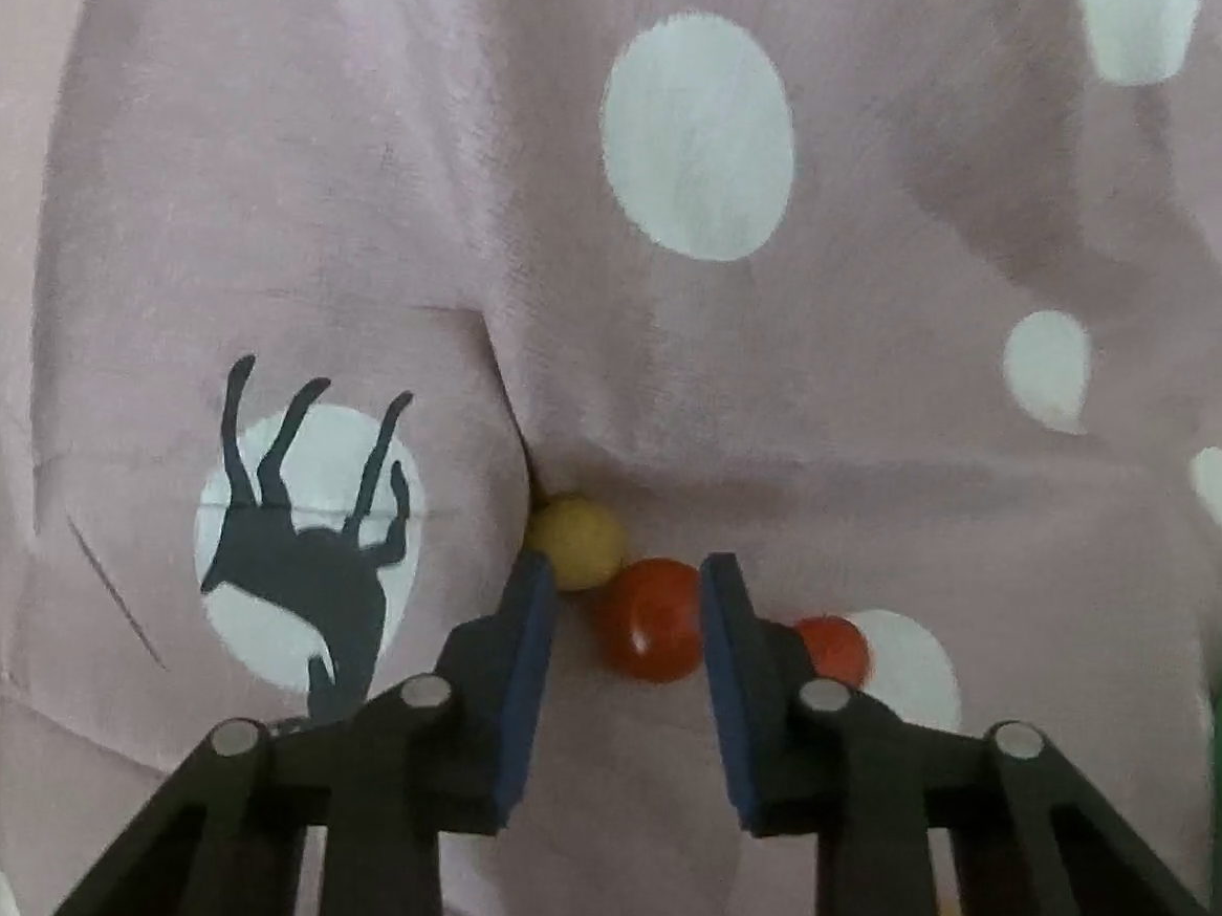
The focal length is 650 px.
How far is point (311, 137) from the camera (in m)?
0.126
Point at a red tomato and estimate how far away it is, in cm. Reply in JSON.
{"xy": [650, 607], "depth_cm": 14.7}
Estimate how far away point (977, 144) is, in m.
0.180
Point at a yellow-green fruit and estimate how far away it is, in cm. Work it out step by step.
Location: (581, 537)
Endpoints: (550, 503), (608, 581)
Size in pixels = sqrt((608 - 550)^2 + (581 - 503)^2) = 97 px
Real size: about 2.4 cm
Depth = focal length * real size / size in pixels = 650 * 2.4 / 97 = 16.1 cm
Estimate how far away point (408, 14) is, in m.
0.112
